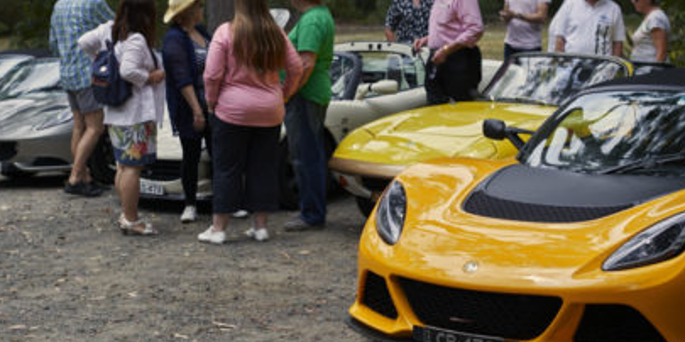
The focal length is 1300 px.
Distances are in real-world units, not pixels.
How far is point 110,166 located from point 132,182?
2790 millimetres

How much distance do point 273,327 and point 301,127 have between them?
2.89 metres

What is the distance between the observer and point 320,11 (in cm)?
943

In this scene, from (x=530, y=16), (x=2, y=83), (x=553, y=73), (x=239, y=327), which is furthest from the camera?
(x=2, y=83)

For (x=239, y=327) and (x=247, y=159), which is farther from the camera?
(x=247, y=159)

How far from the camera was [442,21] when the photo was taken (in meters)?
10.5

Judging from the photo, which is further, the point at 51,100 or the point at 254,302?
the point at 51,100

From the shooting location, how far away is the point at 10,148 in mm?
12193

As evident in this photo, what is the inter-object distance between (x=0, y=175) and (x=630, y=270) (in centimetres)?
910

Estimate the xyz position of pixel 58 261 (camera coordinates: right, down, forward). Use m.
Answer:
(-1.92, 0.61, 8.73)

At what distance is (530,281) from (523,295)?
7 cm

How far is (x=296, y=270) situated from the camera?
327 inches

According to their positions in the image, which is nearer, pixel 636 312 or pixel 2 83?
pixel 636 312

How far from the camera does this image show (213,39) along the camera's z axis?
29.3ft

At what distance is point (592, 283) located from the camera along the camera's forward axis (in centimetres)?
540

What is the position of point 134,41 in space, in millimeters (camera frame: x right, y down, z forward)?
(-1502, -932, 9285)

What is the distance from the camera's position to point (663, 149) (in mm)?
6506

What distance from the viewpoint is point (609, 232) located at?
562 centimetres

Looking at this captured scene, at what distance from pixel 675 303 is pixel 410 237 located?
124 centimetres

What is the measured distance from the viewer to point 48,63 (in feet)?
47.4

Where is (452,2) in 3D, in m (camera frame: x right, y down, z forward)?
(0.88, -1.35, 10.39)

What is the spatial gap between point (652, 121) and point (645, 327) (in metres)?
1.59

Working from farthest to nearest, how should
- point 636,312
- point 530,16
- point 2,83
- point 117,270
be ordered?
point 2,83
point 530,16
point 117,270
point 636,312
